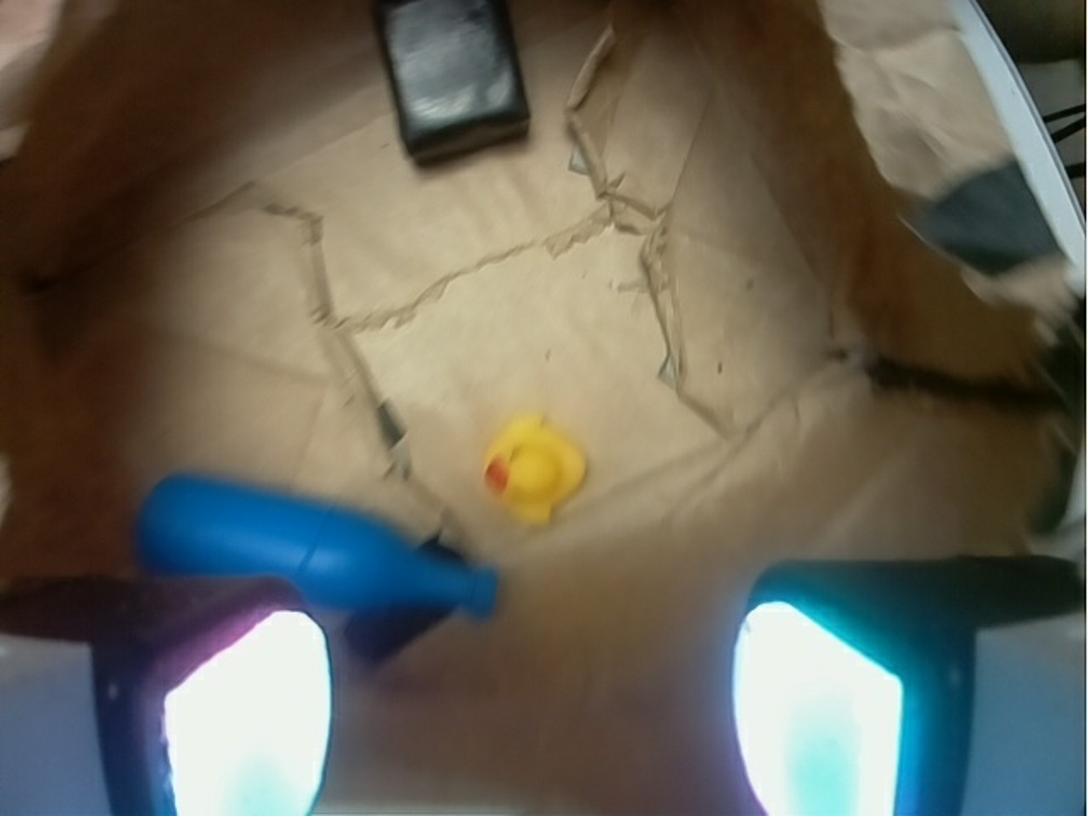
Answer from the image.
Range to the duck in inches? Return JSON.

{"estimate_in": 7.4}

Could you tell me the width of the duck in inches? Return JSON.

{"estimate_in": 1.3}

